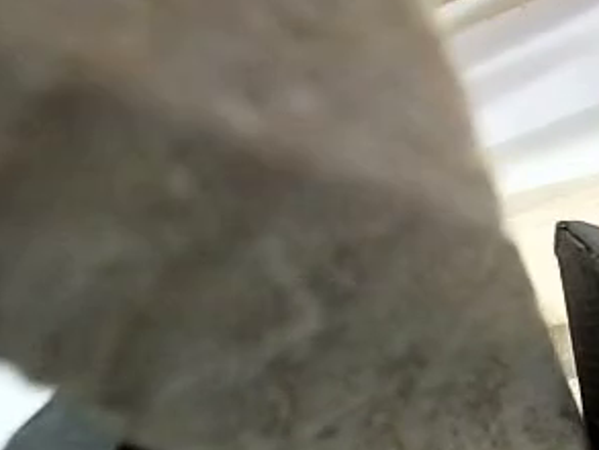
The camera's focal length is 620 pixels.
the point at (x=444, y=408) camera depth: 6.2 cm
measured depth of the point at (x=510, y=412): 6.4 cm
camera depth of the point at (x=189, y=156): 5.3 cm
